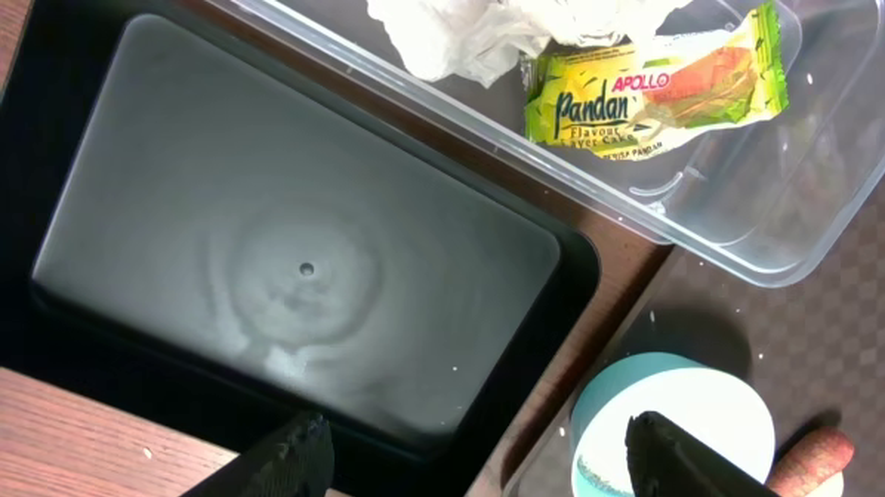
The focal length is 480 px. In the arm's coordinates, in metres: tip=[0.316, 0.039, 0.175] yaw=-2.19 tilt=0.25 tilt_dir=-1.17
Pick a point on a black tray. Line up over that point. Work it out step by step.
Black tray: at (99, 361)
Where the gripper would land: (433, 247)
Error right in the picture: about -0.182 m
Error up in the picture: about -0.057 m
Picture right, in the arm's axes = (cos(yaw), sin(yaw)) = (cos(-2.19), sin(-2.19)) = (-0.580, -0.814)
Picture up, in the arm's axes = (-sin(yaw), cos(yaw)) = (0.814, -0.580)
Move = error right * picture right + error up * picture up = -0.182 * (-0.580, -0.814) + (-0.057) * (0.814, -0.580) = (0.059, 0.181) m
Target = tip + move = (0.316, 0.039) + (0.059, 0.181) = (0.375, 0.220) m
Distance to move = sqrt(0.059^2 + 0.181^2) = 0.190 m
Lined up before moving (within 0.02 m)? 0.190 >= 0.02, so no
